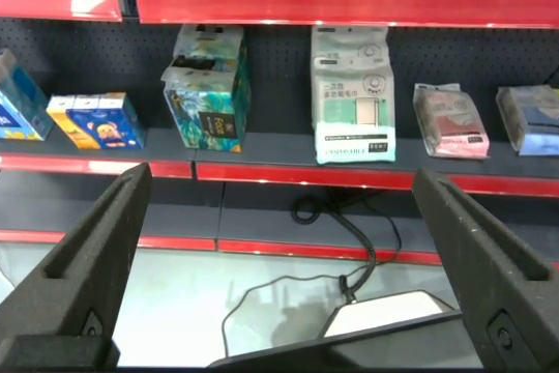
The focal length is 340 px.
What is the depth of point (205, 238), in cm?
105.0
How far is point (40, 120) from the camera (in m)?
0.78
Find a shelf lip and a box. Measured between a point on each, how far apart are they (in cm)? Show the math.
Shelf lip: pixel (483, 184), depth ~ 74.7 cm
Box: pixel (95, 118), depth ~ 68.6 cm
Offset across the image ~ 84.7 cm
Depth offset = 74.7 - 68.6 = 6.1 cm
Distance = sqrt(offset across the image**2 + depth offset**2) = sqrt(84.7**2 + 6.1**2) = 84.9 cm
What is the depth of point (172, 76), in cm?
61.8
